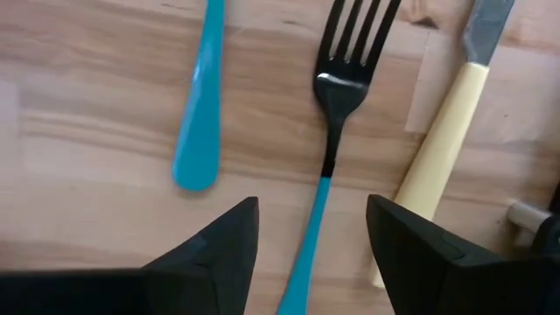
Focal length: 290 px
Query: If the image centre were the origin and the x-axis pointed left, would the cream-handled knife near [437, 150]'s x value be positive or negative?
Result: Negative.
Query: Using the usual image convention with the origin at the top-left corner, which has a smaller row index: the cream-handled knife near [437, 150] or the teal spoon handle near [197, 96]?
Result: The teal spoon handle.
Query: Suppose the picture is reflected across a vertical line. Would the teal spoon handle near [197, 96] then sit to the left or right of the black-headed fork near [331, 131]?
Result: Right.
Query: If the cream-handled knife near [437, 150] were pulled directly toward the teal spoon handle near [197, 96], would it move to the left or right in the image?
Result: Left.
